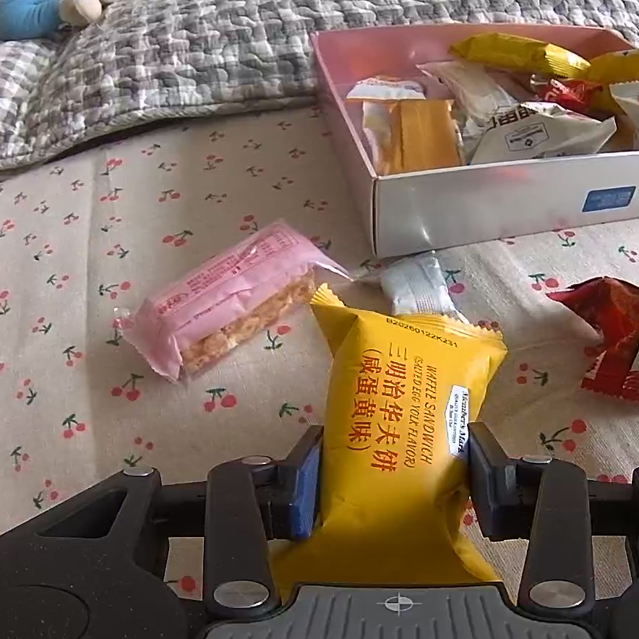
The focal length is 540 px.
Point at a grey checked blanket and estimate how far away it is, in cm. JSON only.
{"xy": [209, 33], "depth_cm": 36.7}
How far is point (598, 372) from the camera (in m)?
0.194
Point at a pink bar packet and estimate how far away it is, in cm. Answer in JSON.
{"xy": [189, 324], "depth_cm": 20.3}
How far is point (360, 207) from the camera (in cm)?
27.3
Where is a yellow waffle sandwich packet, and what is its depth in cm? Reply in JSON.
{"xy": [409, 379], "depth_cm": 14.3}
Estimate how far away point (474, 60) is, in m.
0.347
